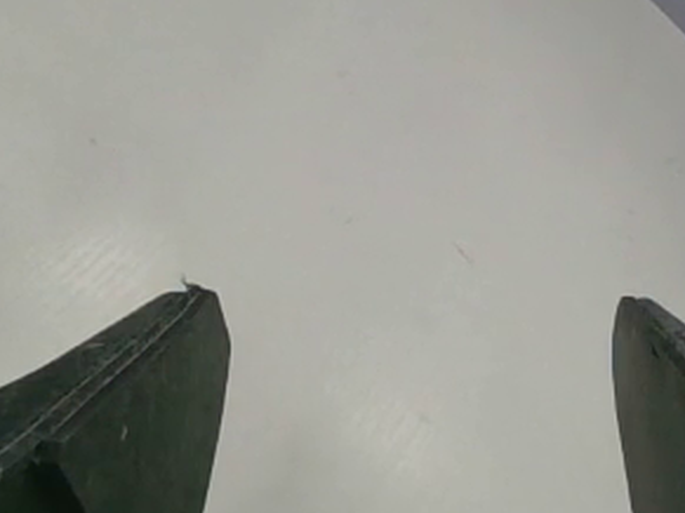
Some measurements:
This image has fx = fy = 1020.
What's the straight distance from point [403, 511] over to point [669, 398] (inches)?

14.4 inches

What's the straight distance from point [387, 135] over to point [22, 118] (inches)?

7.3 inches

What's the straight distance from point [391, 269] over to point [43, 191] (inches)?

6.6 inches

Give me the range from the camera to point [387, 135]. (Unit: inches)

21.3 inches

I'd like the distance from the camera to point [391, 269]. (Unit: inches)

20.0 inches

Let me know the depth of point [669, 398]. (Unit: inches)

4.2 inches

how far away is point [403, 511] from the camera in this shot
(Unit: inches)

18.0 inches

In this image, is point [29, 109] over 8.1 inches away from the camera? Yes or no?

yes

